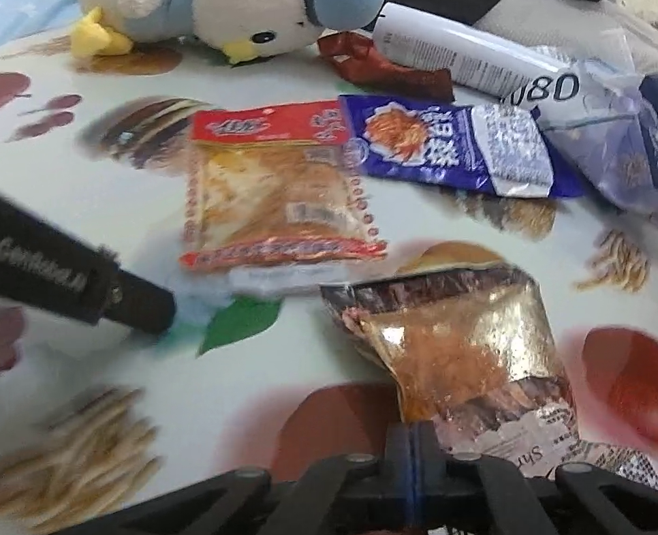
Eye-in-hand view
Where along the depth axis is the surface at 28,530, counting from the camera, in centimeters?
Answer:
Roughly 12.9 cm.
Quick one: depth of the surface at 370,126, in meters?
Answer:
Depth: 0.351 m.
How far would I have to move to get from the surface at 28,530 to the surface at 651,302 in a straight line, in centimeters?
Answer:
Around 35.5 cm, point to point.
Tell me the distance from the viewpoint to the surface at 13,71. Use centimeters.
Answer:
Close to 35.3 cm.
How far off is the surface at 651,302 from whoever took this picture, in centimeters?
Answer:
Somewhere near 28.3 cm.
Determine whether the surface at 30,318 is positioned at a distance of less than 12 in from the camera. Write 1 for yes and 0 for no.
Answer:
1
